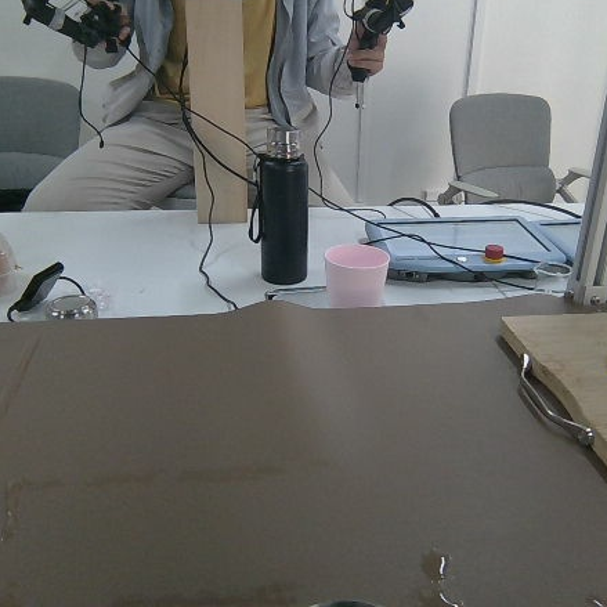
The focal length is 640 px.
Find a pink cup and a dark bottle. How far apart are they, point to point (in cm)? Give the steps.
Pink cup: at (354, 267), depth: about 75.6 cm
Dark bottle: at (284, 177), depth: about 90.4 cm
Gap across the image: about 16.2 cm
Depth gap = 90.4 - 75.6 = 14.8 cm
Total distance = sqrt(gap across the image^2 + depth gap^2) = sqrt(16.2^2 + 14.8^2) = 21.9 cm
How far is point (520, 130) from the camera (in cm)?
225.8
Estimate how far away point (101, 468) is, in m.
0.426
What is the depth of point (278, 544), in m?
0.373
